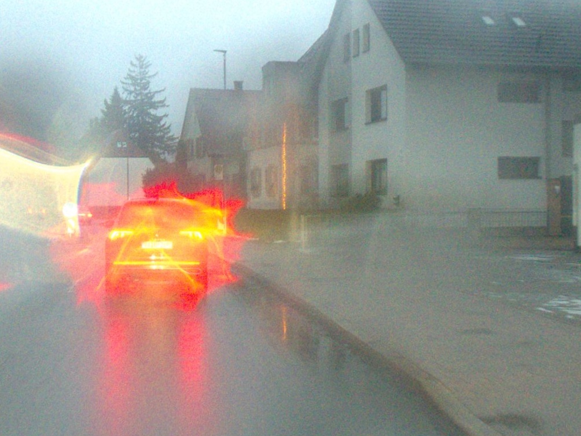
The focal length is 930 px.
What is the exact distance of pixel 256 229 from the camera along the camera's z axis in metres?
37.4

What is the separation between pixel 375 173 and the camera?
3974 centimetres

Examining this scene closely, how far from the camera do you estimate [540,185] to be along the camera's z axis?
122 ft

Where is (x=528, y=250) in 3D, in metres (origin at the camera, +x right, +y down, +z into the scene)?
(7.87, 1.02, 31.85)

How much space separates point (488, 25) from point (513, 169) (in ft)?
18.5

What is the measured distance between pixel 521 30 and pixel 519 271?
20.3 m

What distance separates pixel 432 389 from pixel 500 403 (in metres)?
0.70

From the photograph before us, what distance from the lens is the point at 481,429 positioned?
6.57m

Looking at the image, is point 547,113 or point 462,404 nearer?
point 462,404

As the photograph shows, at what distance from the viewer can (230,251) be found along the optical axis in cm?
1545

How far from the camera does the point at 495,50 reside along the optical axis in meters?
36.5

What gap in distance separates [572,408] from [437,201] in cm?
2925

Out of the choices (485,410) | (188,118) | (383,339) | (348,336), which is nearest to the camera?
(485,410)

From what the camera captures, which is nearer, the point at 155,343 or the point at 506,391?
the point at 506,391

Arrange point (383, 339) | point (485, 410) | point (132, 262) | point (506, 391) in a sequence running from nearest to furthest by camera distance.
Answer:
1. point (485, 410)
2. point (506, 391)
3. point (383, 339)
4. point (132, 262)

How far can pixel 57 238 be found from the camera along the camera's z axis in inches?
1497

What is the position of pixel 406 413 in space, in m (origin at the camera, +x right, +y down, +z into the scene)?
(0.88, 1.42, 7.24)

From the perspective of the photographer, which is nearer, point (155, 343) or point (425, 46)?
point (155, 343)

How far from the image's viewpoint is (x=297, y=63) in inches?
2154

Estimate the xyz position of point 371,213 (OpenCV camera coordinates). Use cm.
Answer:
(302, -16, 3558)

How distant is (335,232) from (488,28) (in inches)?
402

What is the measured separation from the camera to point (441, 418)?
7050 mm

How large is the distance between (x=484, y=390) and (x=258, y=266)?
48.4 ft
